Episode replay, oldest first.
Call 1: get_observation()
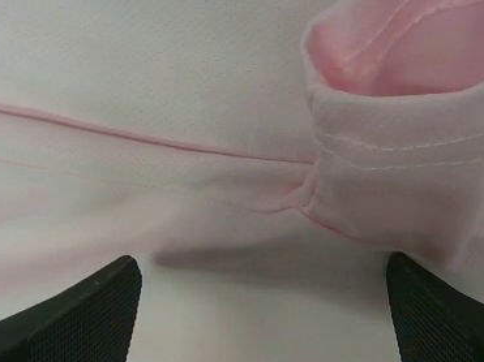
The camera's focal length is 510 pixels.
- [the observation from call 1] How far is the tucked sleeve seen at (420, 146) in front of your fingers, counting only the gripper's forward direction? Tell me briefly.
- Something like 0.008 m.
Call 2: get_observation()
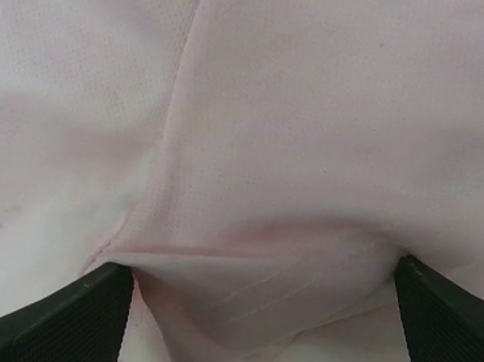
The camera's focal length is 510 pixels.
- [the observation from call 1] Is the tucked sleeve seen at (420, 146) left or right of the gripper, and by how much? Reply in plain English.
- For the tucked sleeve seen at (420, 146): 0.040 m to the right.
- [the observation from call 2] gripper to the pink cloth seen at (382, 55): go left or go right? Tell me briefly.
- Right, I think.
